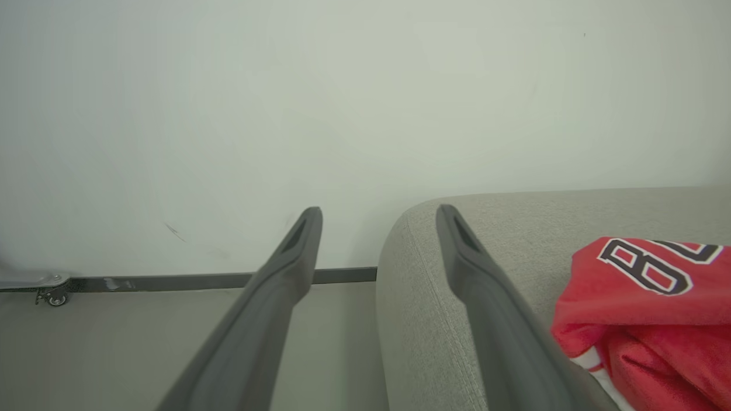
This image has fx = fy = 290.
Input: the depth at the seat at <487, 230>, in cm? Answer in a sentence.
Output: The seat at <487, 230> lies at roughly 37.3 cm from the camera.
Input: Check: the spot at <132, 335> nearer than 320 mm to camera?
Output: No.
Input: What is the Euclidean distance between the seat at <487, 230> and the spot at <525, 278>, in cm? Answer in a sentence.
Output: The distance of the seat at <487, 230> from the spot at <525, 278> is about 9.4 cm.
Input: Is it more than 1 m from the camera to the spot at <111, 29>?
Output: No.
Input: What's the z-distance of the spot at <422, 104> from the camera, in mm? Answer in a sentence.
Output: The camera sees the spot at <422, 104> at a depth of 605 mm.
